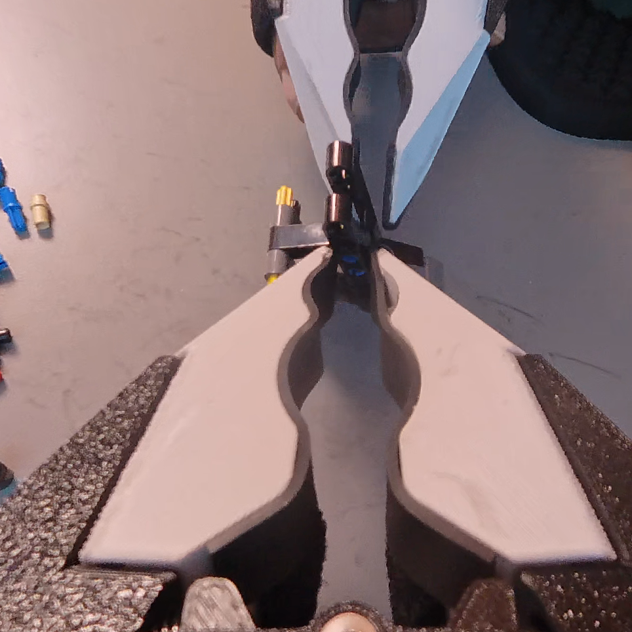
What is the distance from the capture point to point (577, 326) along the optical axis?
237 millimetres

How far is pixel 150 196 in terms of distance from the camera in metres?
0.213

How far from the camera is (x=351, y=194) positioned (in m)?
0.142

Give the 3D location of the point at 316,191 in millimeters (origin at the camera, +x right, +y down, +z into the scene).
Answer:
(1, -55, 234)

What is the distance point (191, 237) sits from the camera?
0.209 meters

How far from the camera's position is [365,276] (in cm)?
14.9

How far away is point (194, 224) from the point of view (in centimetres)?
21.1

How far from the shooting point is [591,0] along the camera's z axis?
316 millimetres

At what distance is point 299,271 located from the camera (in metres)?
0.121

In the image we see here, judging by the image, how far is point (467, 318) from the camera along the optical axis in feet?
0.342
